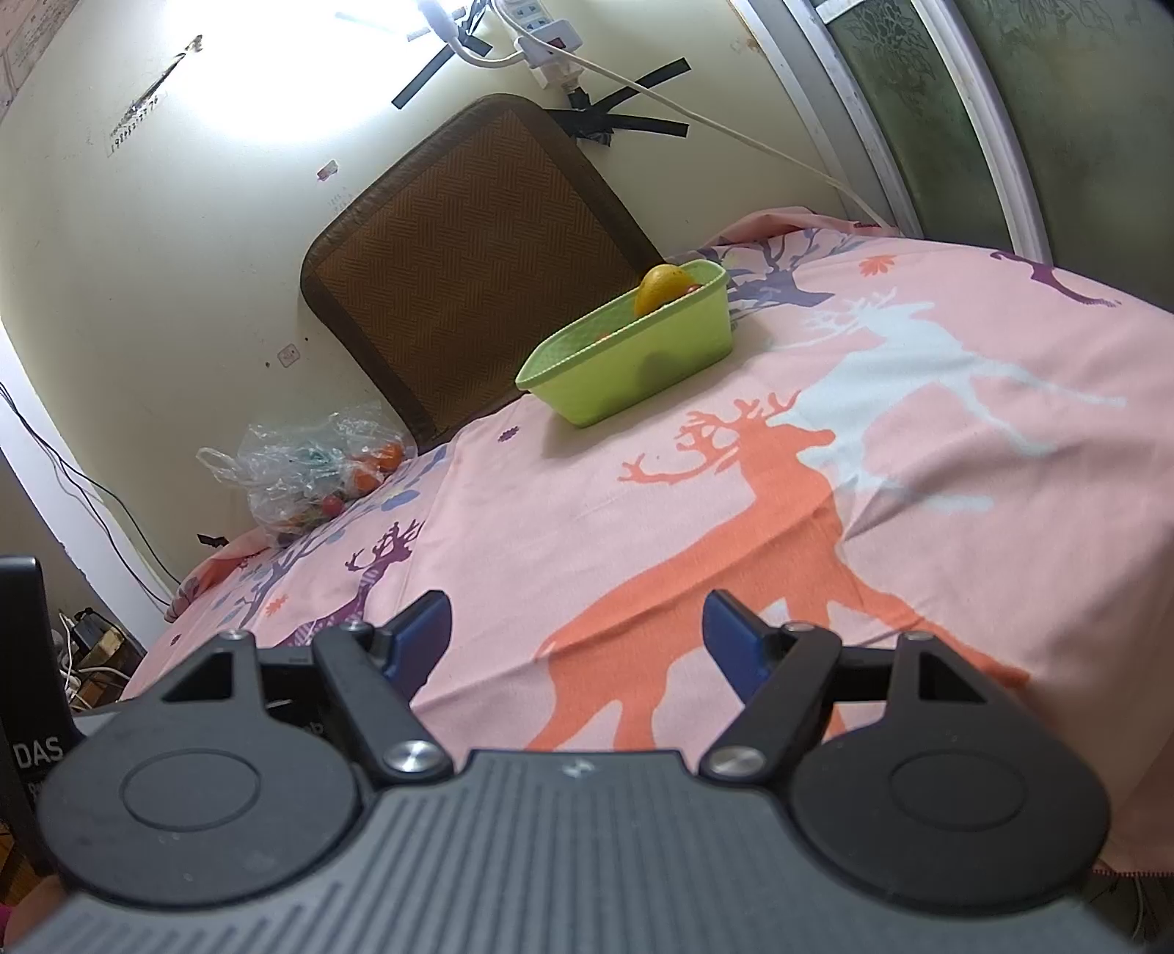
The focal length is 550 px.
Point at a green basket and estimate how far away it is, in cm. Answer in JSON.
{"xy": [588, 376], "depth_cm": 35.9}
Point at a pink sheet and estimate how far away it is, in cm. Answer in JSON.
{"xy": [927, 435], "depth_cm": 18.2}
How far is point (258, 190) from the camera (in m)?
0.569
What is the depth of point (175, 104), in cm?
50.0
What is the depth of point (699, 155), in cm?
56.4
